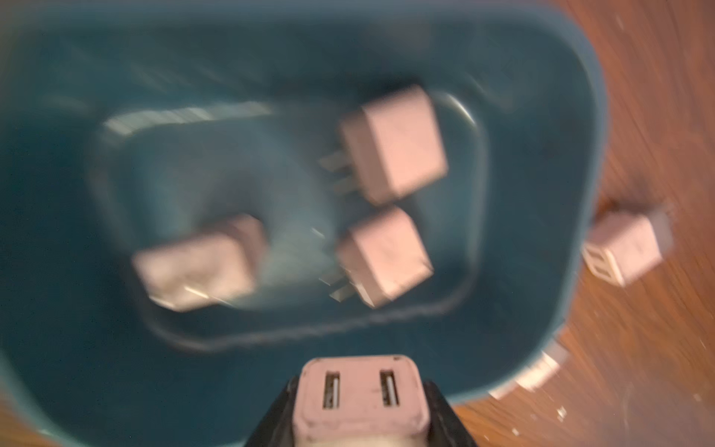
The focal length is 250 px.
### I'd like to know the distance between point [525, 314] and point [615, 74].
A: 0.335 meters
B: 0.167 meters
B: 0.167 meters

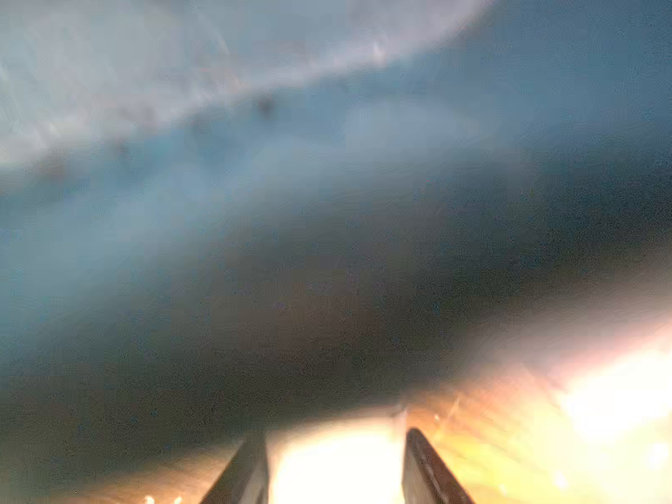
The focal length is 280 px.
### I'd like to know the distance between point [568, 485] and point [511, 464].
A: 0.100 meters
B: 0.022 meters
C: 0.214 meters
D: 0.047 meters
D: 0.047 meters

